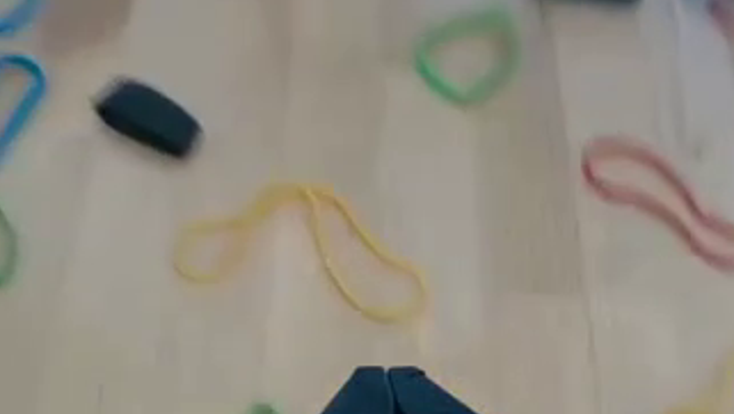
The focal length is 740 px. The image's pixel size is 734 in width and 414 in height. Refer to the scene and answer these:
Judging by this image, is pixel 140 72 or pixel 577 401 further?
pixel 140 72

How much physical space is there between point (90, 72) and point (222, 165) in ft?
0.31

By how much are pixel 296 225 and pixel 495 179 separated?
0.10 metres

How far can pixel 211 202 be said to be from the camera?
34.8 centimetres

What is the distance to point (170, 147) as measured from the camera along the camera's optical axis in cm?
35.3

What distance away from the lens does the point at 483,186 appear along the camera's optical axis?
36.5cm

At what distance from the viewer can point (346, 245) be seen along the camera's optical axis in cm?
34.2

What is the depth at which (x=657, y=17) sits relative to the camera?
436mm

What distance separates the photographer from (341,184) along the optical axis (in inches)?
14.16

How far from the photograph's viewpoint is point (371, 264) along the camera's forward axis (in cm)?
33.7

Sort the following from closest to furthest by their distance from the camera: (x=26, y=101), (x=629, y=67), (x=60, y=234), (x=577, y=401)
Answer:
(x=577, y=401) → (x=60, y=234) → (x=26, y=101) → (x=629, y=67)

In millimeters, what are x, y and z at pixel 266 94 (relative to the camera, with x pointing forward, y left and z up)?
(386, 53, 57)

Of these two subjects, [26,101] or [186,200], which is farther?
[26,101]

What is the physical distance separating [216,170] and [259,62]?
0.238 ft

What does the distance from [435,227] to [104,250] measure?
154 mm

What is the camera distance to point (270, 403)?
0.30m

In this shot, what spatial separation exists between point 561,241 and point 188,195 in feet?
0.58

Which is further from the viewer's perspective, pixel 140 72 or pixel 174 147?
pixel 140 72

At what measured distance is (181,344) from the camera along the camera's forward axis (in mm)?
308

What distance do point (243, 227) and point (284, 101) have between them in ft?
0.25

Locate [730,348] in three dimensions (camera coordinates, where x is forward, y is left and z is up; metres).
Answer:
(0.329, -0.155, -0.062)

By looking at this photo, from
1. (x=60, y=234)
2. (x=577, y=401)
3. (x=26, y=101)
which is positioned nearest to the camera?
(x=577, y=401)

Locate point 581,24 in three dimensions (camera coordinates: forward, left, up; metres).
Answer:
(0.430, -0.116, 0.099)
